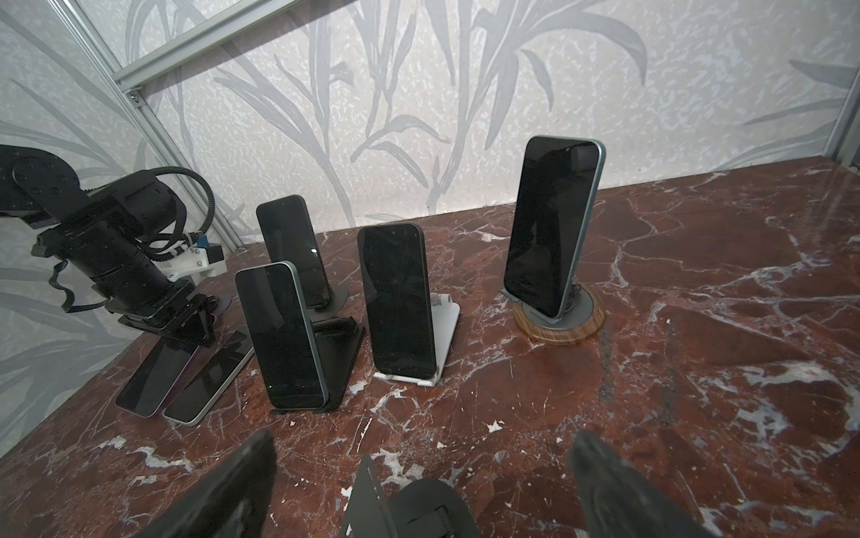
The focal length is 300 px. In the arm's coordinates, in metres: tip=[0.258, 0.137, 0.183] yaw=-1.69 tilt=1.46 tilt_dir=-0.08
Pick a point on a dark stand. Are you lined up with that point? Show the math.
Dark stand: pixel (418, 503)
Where the gripper would land if it went straight down: below the picture
Error right in the picture: about -0.055 m
Error up in the picture: about 0.054 m
Picture right, in the arm's axes = (cos(yaw), sin(yaw)) = (cos(-1.69), sin(-1.69)) = (-0.119, -0.993)
Picture up, in the arm's axes = (-sin(yaw), cos(yaw)) = (0.993, -0.119)
Move = error right * picture right + error up * picture up = -0.055 * (-0.119, -0.993) + 0.054 * (0.993, -0.119) = (0.060, 0.048) m
New position = tip + move = (0.258, 0.137) + (0.060, 0.048) = (0.318, 0.185) m
Length of the move = sqrt(0.060^2 + 0.048^2) = 0.077 m
Lined up (within 0.02 m)? 0.077 >= 0.02, so no
